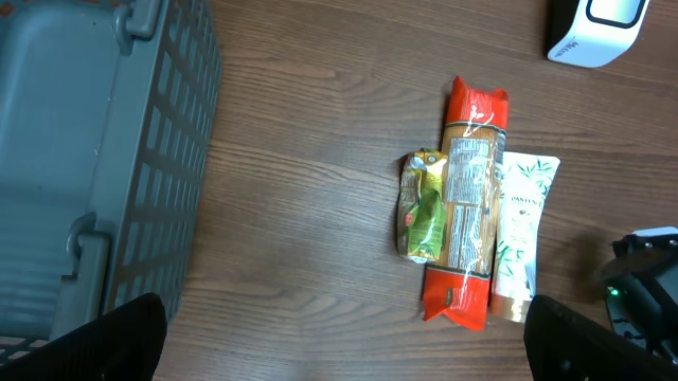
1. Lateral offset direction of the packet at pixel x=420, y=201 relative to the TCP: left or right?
right
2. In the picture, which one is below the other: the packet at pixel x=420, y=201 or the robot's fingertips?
the robot's fingertips
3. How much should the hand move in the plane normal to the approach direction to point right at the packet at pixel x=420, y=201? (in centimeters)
9.1 cm to the right; 11.3 cm down
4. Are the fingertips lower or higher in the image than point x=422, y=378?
higher
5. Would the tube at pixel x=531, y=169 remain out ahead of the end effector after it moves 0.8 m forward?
no
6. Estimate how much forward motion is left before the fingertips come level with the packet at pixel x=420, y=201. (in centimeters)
28.1 cm
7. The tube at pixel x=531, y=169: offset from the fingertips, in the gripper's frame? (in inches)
9.7 in to the right; 3.8 in down; 13.3 in forward
